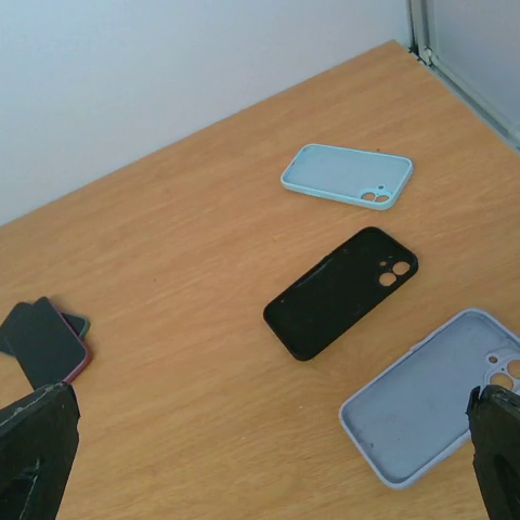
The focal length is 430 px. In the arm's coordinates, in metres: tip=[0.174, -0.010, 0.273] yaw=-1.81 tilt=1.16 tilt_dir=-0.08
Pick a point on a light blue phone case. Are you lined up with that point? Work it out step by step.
Light blue phone case: pixel (366, 179)
Where the gripper would land if lowered vertically: below the picture
Gap right in the picture: about 0.023 m
Gap up in the picture: about 0.348 m
Picture right, in the arm's axes = (cos(yaw), sin(yaw)) = (cos(-1.81), sin(-1.81)) = (-0.237, -0.972)
Picture up, in the arm's axes = (-sin(yaw), cos(yaw)) = (0.972, -0.237)
Move = gap right * picture right + gap up * picture up = 0.023 * (-0.237, -0.972) + 0.348 * (0.972, -0.237) = (0.333, -0.105) m
Target = tip + move = (0.174, -0.010) + (0.333, -0.105) = (0.507, -0.115) m
Distance to move = sqrt(0.333^2 + (-0.105)^2) = 0.349 m
Lined up (within 0.02 m)? 0.349 >= 0.02, so no
